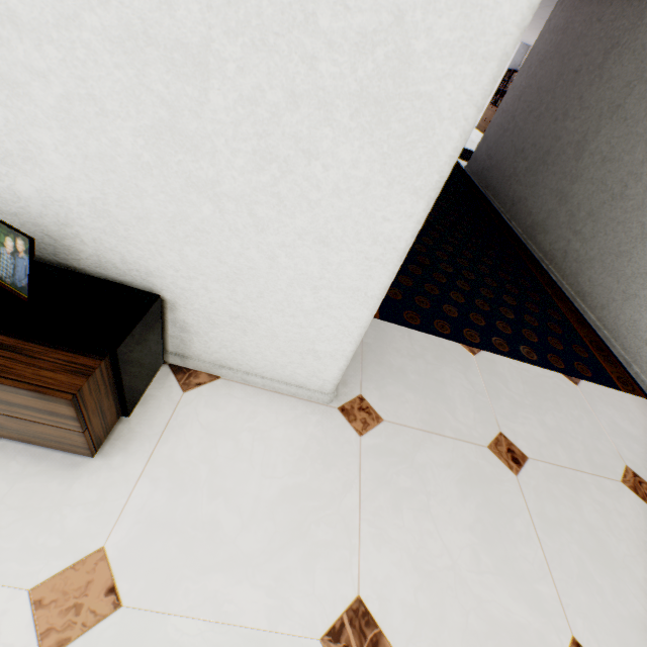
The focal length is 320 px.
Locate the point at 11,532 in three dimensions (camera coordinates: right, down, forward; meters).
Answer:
(-0.83, 0.56, 0.86)

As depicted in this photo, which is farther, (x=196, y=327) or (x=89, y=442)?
(x=196, y=327)

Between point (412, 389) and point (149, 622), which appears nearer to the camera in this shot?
point (149, 622)

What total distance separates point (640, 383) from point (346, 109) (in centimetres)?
291

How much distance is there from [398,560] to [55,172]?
5.18ft

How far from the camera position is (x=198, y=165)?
849 mm

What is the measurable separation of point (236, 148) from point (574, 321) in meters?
3.16

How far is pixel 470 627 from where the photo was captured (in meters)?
1.00

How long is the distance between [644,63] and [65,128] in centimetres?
479

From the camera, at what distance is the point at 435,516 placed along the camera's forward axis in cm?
123

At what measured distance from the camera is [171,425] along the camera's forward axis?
1.19m

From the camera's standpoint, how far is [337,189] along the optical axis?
2.81 ft

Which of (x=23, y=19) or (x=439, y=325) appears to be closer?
(x=23, y=19)

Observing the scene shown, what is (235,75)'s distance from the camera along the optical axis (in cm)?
72

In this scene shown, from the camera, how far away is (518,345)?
7.44ft

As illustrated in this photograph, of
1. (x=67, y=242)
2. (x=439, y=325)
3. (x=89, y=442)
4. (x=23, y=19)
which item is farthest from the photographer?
(x=439, y=325)

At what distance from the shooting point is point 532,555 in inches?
48.2

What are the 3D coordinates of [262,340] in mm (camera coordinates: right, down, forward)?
(-236, 64, 1246)

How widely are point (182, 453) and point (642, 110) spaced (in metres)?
4.56

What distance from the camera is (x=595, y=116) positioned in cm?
349

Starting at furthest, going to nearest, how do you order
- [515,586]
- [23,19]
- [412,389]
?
[412,389], [515,586], [23,19]

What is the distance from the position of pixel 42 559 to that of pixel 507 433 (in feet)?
6.07

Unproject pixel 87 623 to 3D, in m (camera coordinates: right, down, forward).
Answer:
(-0.57, 0.73, 0.79)
